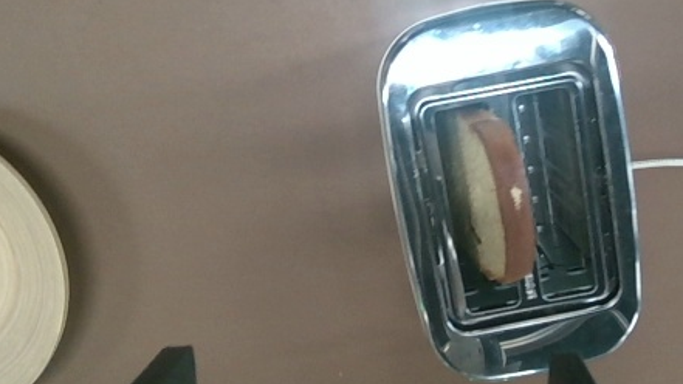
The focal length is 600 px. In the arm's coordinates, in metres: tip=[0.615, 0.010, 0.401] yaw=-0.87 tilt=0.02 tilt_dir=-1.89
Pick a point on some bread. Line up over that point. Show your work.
Bread: pixel (488, 183)
Where the gripper would land: (395, 190)
Offset right in the image ≈ 0.056 m
Offset up in the image ≈ 0.013 m
Image right, in the arm's axes = (cos(yaw), sin(yaw)) = (cos(-0.87), sin(-0.87)) = (0.645, -0.764)
Image up, in the arm's axes = (-sin(yaw), cos(yaw)) = (0.764, 0.645)
Move = offset right × image right + offset up × image up = 0.056 × (0.645, -0.764) + 0.013 × (0.764, 0.645) = (0.046, -0.034) m
Target = tip + move = (0.615, 0.010) + (0.046, -0.034) = (0.661, -0.024) m
Distance to move = √(0.046² + (-0.034)²) = 0.057 m
Lined up to begin with (within 0.02 m)? 0.057 ≥ 0.02, so no
